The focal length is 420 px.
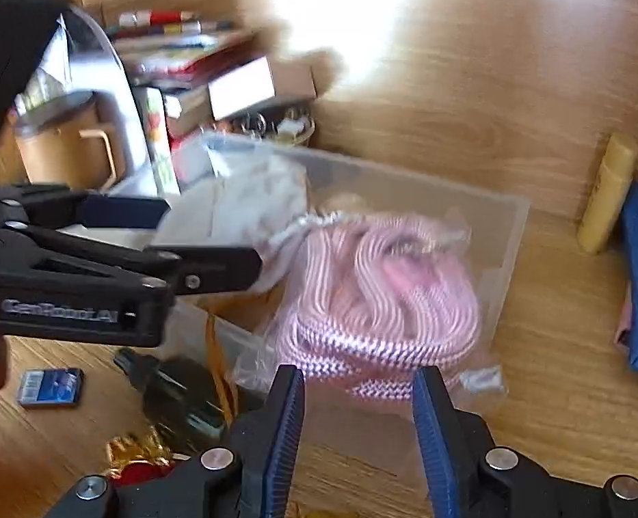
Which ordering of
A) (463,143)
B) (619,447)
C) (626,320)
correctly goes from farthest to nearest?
(463,143) → (626,320) → (619,447)

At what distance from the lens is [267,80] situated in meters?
0.331

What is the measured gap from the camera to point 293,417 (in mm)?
98

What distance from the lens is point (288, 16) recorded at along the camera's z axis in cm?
36.0

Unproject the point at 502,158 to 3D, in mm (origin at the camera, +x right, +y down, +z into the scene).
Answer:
(164, -92, 349)

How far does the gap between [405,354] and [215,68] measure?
325 millimetres

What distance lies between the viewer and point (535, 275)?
0.963 ft

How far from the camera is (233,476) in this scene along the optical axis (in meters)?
0.073

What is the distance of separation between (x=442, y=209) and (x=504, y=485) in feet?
0.704

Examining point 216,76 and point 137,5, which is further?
point 137,5

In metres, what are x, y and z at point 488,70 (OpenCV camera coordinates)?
(0.139, -0.161, 0.310)

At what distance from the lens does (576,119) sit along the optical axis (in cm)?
29.5

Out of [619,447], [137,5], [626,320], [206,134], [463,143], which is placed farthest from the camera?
[137,5]

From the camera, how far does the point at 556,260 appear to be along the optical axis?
307 millimetres

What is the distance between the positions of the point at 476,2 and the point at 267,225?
0.255 meters

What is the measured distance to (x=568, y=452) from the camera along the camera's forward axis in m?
0.184

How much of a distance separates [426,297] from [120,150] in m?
0.319

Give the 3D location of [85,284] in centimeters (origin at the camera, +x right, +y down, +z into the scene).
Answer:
(-6.4, 0.6, 10.3)

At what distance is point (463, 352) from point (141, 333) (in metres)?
0.111

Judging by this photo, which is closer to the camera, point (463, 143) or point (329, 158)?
point (329, 158)

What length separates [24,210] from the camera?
0.155 metres

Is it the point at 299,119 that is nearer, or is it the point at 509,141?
the point at 509,141

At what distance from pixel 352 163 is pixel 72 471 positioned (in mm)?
260
